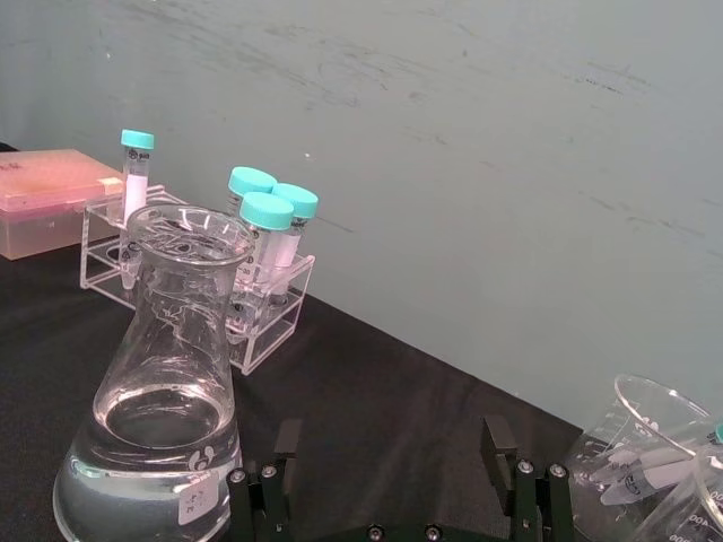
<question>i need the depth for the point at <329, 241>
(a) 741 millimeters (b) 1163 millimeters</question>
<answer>a</answer>
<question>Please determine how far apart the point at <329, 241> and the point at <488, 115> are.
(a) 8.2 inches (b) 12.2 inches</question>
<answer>b</answer>
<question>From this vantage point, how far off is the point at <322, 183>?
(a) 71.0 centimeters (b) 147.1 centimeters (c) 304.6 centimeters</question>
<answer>a</answer>
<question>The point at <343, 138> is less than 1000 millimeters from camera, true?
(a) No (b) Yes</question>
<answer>b</answer>
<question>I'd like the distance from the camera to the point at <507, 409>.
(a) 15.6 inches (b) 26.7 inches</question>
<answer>a</answer>
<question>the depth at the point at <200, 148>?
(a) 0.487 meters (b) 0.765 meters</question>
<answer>b</answer>
